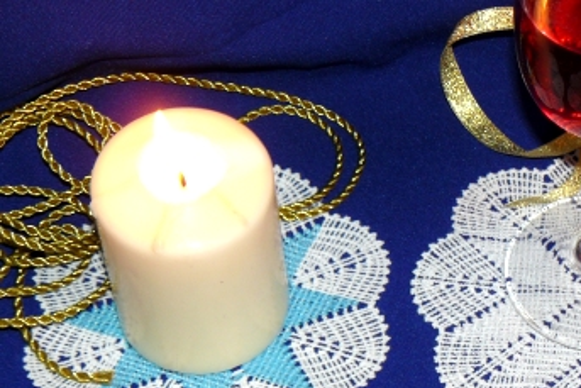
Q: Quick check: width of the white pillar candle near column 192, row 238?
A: 5.7 centimetres
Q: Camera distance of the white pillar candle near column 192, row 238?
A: 69.4 centimetres
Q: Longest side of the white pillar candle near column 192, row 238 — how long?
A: 8.4 centimetres
